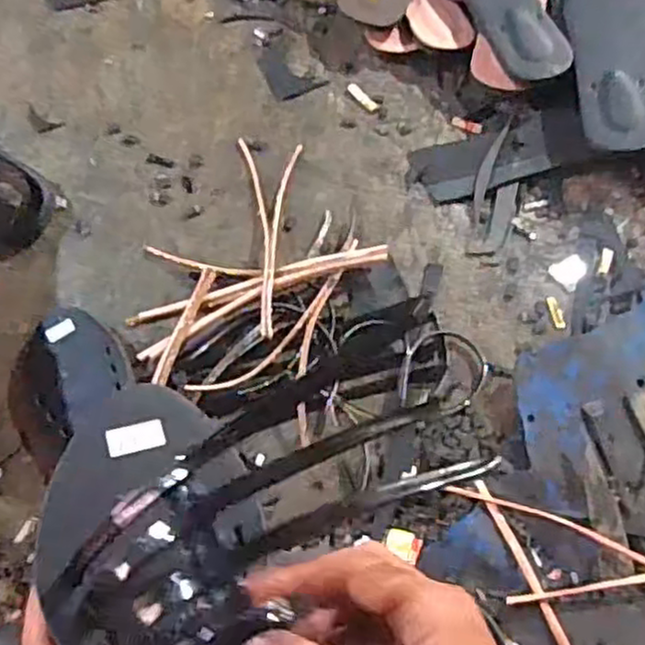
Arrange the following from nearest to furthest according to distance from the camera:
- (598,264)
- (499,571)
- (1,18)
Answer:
1. (499,571)
2. (598,264)
3. (1,18)

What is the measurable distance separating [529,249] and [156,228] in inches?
14.38

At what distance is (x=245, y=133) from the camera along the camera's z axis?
0.754 metres

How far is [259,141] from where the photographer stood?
751mm

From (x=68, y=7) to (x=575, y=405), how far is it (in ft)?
2.210

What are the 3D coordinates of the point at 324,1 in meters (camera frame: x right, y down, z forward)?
(0.003, -0.356, 0.829)

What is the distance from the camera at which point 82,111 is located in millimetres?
761

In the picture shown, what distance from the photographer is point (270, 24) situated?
0.817 metres

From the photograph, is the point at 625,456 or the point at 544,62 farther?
the point at 544,62

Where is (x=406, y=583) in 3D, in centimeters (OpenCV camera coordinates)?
(3.4, 10.6, 29.3)

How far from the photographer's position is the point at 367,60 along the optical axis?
806 mm

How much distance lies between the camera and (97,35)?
2.628ft

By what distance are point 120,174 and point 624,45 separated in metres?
0.526

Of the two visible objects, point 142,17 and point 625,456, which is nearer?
point 625,456

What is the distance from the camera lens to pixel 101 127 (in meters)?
0.754

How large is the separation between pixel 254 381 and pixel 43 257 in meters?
0.237

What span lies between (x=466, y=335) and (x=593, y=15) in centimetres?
38.2

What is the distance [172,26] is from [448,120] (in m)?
0.317

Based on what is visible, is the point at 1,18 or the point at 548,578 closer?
the point at 548,578

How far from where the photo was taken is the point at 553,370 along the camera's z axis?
666mm

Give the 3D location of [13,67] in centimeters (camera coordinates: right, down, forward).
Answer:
(-32.4, -26.7, 78.2)

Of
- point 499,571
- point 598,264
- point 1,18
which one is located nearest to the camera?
point 499,571

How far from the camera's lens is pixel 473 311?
2.279ft
